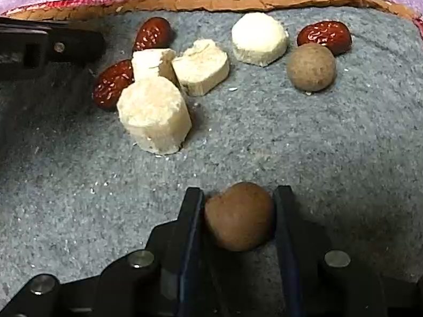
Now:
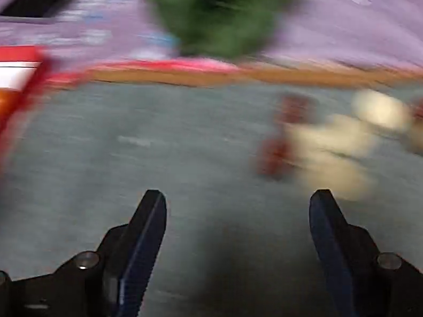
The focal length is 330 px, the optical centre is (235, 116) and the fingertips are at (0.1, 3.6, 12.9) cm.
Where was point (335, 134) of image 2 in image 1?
[193, 60]
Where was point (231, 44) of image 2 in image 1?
out of view
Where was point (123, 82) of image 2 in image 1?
[20, 20]
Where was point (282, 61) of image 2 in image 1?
out of view
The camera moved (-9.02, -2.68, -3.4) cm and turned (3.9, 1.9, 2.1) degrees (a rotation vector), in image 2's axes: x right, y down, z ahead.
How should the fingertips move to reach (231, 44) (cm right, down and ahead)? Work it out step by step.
In image 1: out of view, so can't triangulate
Depth by eye ≈ 24.5 cm
Right of the camera = (x − centre x) × depth / focal length = (231 − 235) × 24.5 / 330 = -0.3 cm
Down from the camera = (y − centre y) × depth / focal length = (44 − 116) × 24.5 / 330 = -5.3 cm
Offset = (right, down, depth) − fingertips = (-0.3, -5.3, 24.5) − (0.1, 3.6, 12.9) = (-0.4, -8.9, 11.6) cm
Between the fingers? no
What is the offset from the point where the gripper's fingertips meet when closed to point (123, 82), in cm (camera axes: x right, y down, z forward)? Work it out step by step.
In image 1: (20, 20)
Lens distortion: too large to triangulate
Depth by eye ≈ 24.2 cm
Right of the camera ≈ -8.6 cm
Down from the camera ≈ -2.6 cm
Offset = (right, down, depth) − fingertips = (-8.6, -2.6, 24.2) − (0.1, 3.6, 12.9) = (-8.7, -6.2, 11.3) cm
Between the fingers? no
